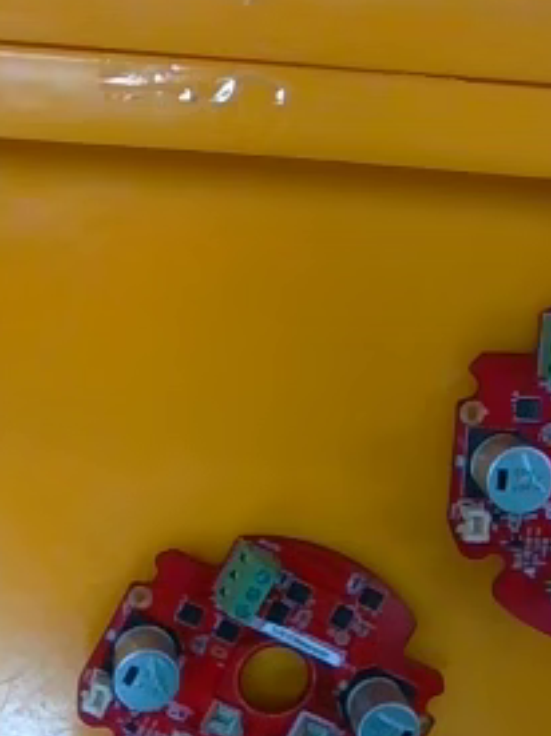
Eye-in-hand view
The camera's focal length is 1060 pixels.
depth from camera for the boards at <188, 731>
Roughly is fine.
28 centimeters
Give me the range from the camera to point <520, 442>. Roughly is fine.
25 centimeters
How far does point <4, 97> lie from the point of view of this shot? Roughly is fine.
17 centimeters
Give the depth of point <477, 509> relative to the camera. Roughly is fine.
26 centimeters
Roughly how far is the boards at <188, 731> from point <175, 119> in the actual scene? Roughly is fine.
17 centimeters
